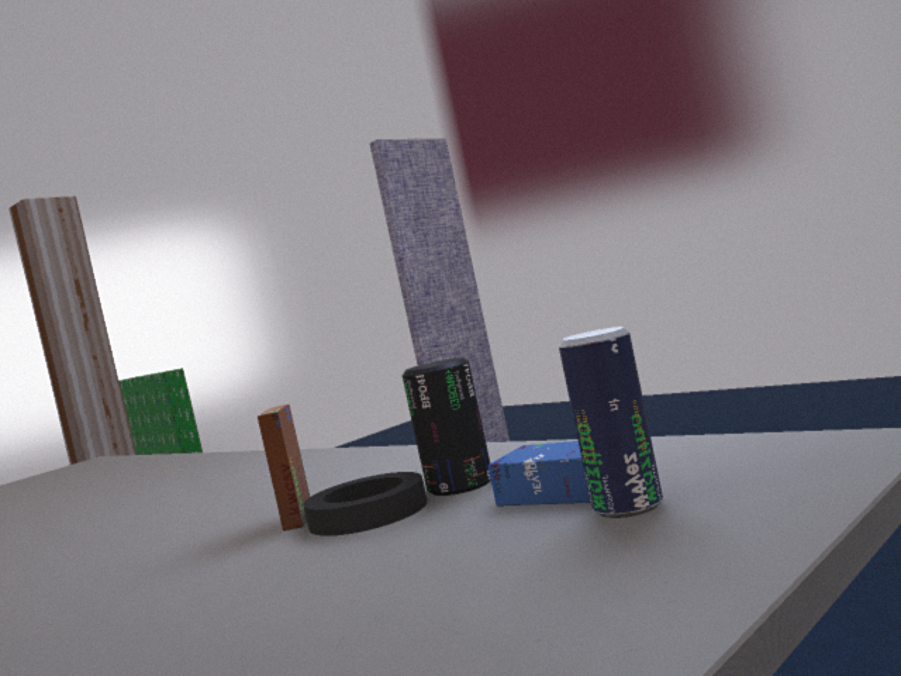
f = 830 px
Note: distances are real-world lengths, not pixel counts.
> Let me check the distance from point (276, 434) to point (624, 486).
about 33.7 centimeters
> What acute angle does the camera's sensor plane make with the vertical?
about 3 deg
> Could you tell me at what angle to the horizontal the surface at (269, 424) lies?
about 90 deg
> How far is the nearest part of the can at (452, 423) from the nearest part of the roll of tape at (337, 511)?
about 0.6 centimeters
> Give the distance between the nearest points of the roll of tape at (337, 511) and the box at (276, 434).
about 0.7 centimeters
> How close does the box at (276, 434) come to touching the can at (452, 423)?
about 11.8 centimeters
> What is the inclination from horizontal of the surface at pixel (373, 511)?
about 90 deg
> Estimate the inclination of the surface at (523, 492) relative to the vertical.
about 0 deg
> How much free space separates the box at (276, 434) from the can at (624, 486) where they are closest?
about 28.9 centimeters
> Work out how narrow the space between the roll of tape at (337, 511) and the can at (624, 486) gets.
about 17.8 centimeters
